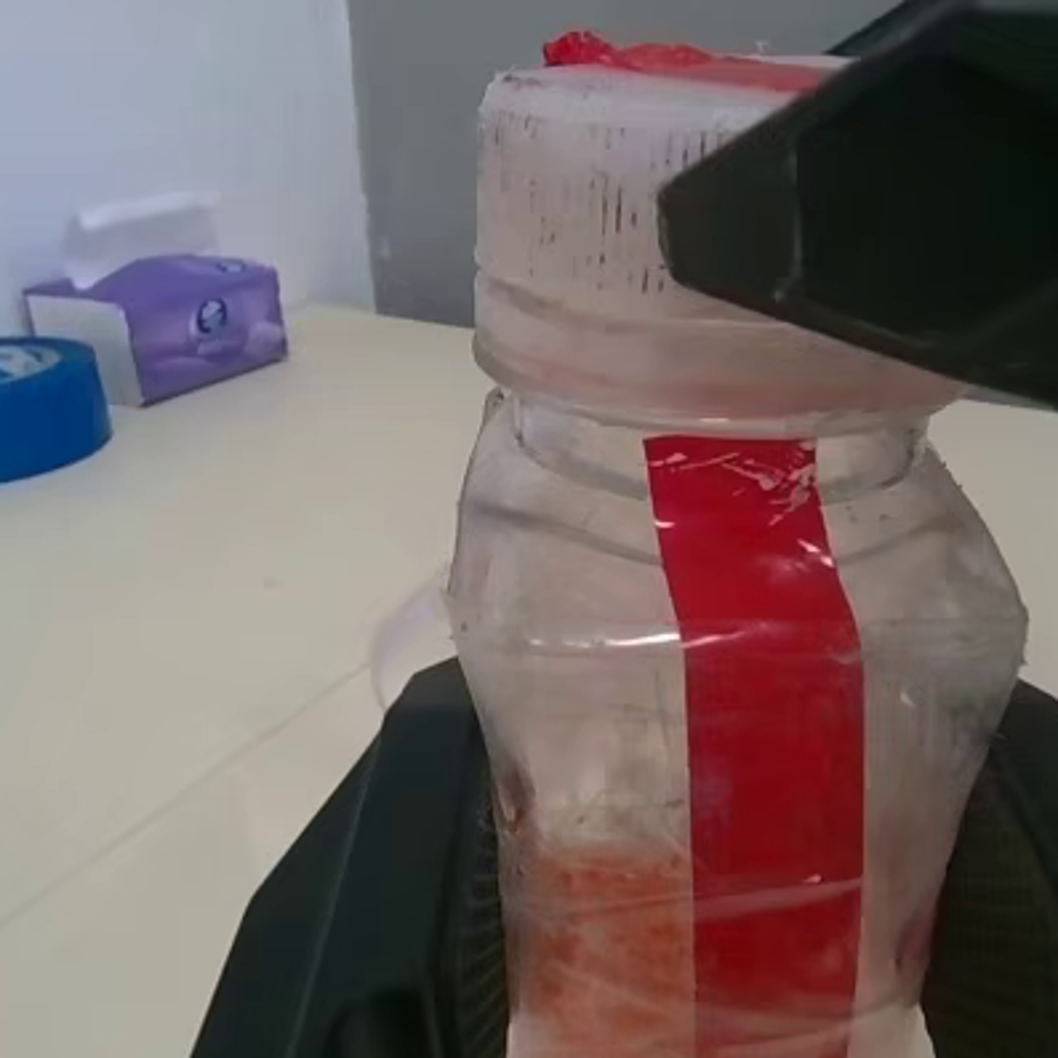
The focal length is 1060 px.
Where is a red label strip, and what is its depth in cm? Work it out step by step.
Location: (768, 627)
Edge pixels: (691, 828), (864, 819)
Apparent span = sqrt((864 - 691)**2 + (828 - 819)**2) = 173 px
Actual span ~ 1.1 cm
Depth = focal length * actual span / apparent span = 1060 * 1.1 / 173 = 6.7 cm
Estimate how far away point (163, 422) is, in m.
0.590
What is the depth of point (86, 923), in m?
0.256
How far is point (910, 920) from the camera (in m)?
0.071
